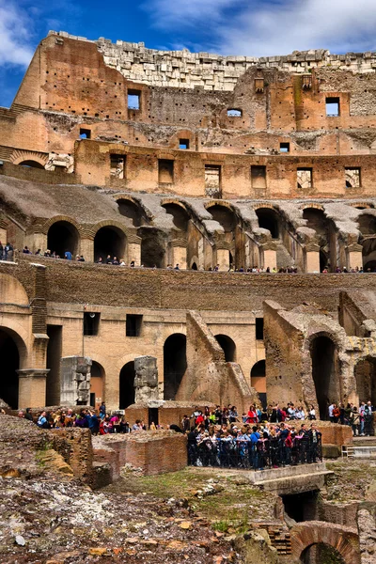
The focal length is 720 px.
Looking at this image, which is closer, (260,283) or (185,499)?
(185,499)

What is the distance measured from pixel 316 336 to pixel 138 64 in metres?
30.8

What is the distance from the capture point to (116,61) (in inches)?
1976

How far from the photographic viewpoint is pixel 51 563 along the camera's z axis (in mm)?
7691

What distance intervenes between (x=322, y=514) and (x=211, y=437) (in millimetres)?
3121

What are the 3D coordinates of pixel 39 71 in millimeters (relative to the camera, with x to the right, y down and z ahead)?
(-9466, -13433, 46000)

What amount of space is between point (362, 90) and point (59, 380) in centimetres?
3542

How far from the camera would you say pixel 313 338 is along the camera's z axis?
2683cm

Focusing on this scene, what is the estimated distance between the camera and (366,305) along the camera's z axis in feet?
97.2

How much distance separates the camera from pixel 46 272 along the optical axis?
26.7 meters

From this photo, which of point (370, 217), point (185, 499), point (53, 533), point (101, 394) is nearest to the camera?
point (53, 533)

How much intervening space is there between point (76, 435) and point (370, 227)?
31.9m

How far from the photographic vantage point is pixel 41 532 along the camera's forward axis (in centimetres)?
843

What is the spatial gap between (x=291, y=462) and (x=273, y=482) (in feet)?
4.37

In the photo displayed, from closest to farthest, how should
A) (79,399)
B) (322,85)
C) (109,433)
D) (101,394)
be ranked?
(109,433) < (79,399) < (101,394) < (322,85)

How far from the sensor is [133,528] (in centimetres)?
913

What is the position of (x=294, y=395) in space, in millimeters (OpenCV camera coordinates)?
(3814, 4049, 25719)

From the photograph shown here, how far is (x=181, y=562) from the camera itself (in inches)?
328

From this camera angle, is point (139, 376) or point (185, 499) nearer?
point (185, 499)

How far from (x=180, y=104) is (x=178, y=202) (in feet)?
39.4

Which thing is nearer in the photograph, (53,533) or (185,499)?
(53,533)

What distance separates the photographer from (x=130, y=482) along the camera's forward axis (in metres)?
14.2

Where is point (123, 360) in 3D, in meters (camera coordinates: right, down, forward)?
(-2.53, 3.08, 28.25)
